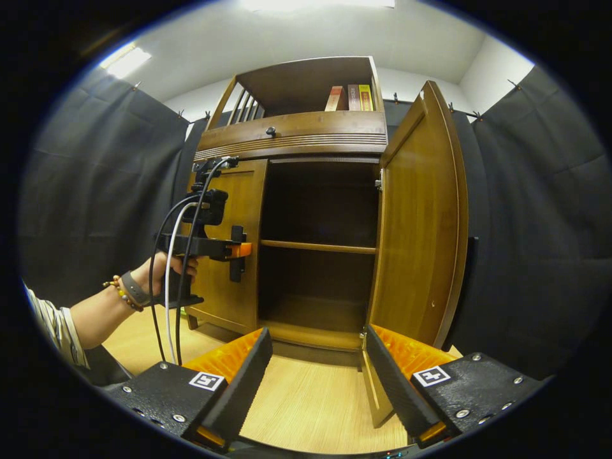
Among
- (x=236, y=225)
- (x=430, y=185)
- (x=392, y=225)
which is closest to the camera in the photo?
(x=430, y=185)

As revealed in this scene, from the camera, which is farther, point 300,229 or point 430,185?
point 300,229

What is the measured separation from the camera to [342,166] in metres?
0.479

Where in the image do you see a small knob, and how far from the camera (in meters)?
[270,132], 0.464 meters

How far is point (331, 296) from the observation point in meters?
0.786

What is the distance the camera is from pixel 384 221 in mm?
386

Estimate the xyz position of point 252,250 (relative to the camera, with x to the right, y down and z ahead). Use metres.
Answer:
(-0.133, 0.057, 0.487)

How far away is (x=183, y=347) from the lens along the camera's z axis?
0.454 meters

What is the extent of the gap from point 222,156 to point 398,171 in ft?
1.534

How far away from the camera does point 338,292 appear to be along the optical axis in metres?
0.779

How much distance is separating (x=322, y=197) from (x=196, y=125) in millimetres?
1098

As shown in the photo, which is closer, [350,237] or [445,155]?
[445,155]

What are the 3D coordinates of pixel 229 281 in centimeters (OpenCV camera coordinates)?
(-20.5, 15.6, 50.5)

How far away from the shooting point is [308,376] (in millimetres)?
406

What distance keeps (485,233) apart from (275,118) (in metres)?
1.067

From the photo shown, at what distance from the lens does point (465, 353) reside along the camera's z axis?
652 millimetres

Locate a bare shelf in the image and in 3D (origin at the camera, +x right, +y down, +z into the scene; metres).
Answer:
(319, 247), at (0.029, 0.043, 0.435)

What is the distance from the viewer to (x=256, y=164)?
49.2cm

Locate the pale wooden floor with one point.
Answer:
(314,408)

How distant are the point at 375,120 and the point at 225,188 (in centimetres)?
43.4
